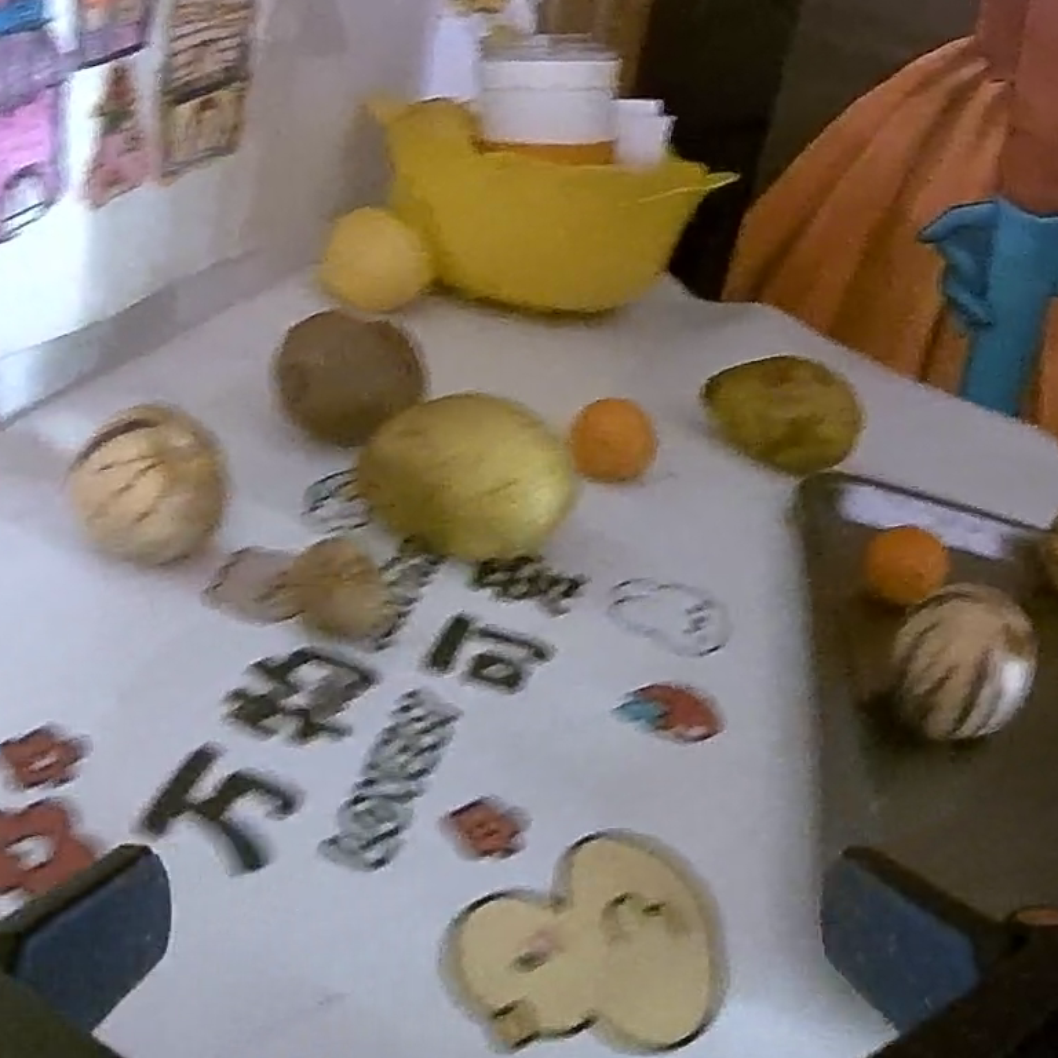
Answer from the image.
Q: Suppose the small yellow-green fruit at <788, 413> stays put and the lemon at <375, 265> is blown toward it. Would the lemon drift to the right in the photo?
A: Yes
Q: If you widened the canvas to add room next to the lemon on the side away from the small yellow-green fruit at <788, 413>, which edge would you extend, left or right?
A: Left
